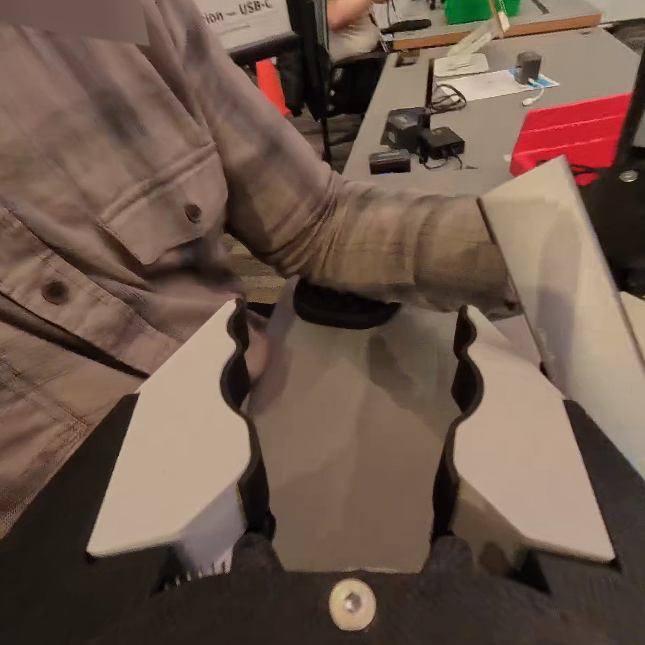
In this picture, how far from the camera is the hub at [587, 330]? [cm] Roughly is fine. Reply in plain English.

The hub at [587, 330] has a depth from the camera of 9cm.

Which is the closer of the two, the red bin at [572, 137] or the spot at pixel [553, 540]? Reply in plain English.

When the red bin at [572, 137] and the spot at pixel [553, 540] are compared by distance to the camera, the closer is the spot at pixel [553, 540].

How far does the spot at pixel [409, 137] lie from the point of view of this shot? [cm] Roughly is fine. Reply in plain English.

The spot at pixel [409, 137] is at a depth of 83cm.

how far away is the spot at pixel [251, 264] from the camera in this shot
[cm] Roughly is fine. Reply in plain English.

Measured from the camera, the spot at pixel [251, 264] is 176cm away.

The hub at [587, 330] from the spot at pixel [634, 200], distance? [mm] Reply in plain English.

In the real scene, the hub at [587, 330] and the spot at pixel [634, 200] are separated by 87mm, point to point.

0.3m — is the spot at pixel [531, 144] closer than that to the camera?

nope

